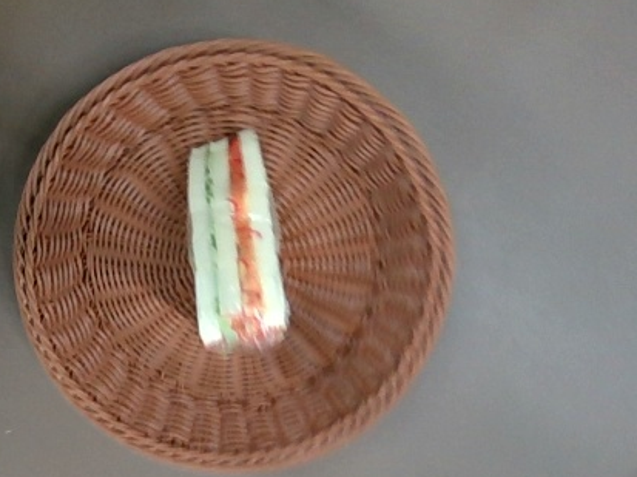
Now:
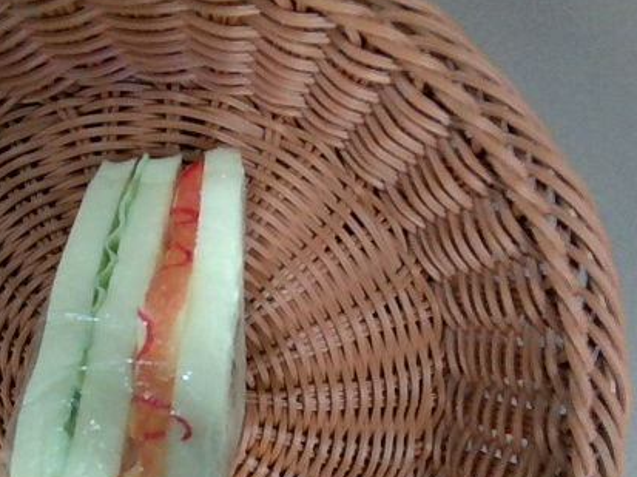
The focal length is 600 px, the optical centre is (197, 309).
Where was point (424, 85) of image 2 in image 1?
[324, 83]
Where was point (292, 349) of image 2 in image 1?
[297, 216]
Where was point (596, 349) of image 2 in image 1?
[426, 178]
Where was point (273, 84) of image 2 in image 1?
[261, 97]
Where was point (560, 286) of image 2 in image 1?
[403, 154]
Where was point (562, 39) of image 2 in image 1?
[389, 45]
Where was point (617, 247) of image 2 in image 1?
[443, 135]
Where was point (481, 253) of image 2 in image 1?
[370, 150]
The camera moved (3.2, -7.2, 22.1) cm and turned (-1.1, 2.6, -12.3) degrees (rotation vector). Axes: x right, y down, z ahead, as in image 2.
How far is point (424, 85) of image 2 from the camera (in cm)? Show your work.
Same point in image 1: (324, 83)
Lens distortion: small
With the camera's turn undone = (324, 83) rotated by (1.1, -2.6, 12.3) degrees = (343, 102)
Parallax in x = 343 − 424 = -81 px
Pixels from centre = 343 − 197 = 146 px
Depth = (focal length × move right − pixels from centre × move ahead) / parallax = (600 × 3.2 − 146 × 22.1) / (-81) = (1920 − 3226.6) / (-81) = -1306.6 / (-81) = 16.1 cm
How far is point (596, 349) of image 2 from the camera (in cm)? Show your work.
Same point in image 1: (426, 178)
Lens distortion: small
With the camera's turn undone = (426, 178) rotated by (1.1, -2.6, 12.3) degrees = (420, 217)
Parallax in x = 420 − 596 = -176 px
Pixels from centre = 420 − 197 = 223 px
Depth = (focal length × move right − pixels from centre × move ahead) / parallax = (600 × 3.2 − 223 × 22.1) / (-176) = (1920 − 4928.3) / (-176) = -3008.3 / (-176) = 17.1 cm
